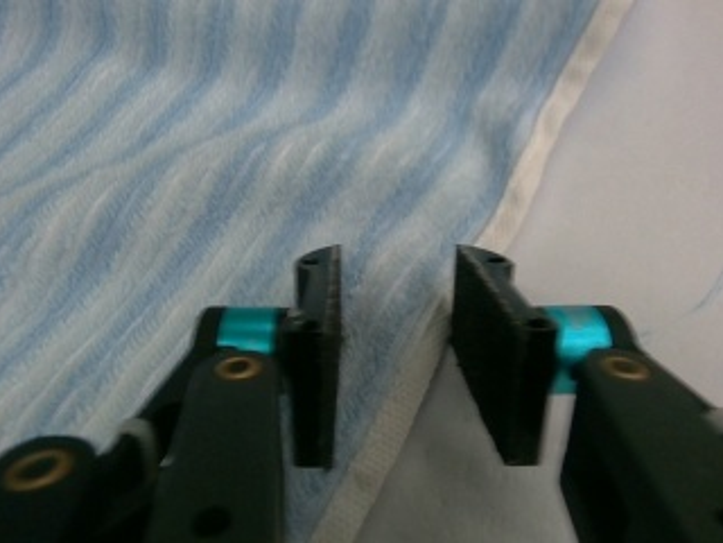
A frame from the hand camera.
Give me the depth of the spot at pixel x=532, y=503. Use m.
Approximately 0.095 metres.
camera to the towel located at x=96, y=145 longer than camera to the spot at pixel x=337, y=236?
yes
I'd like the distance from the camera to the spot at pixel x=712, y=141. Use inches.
Estimated at 5.1 inches.
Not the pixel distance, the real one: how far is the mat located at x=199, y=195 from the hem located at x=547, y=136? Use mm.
Around 85 millimetres, point to point.
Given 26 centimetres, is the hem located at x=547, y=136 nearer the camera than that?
yes
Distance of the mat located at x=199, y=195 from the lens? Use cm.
Looks like 11.7 centimetres.
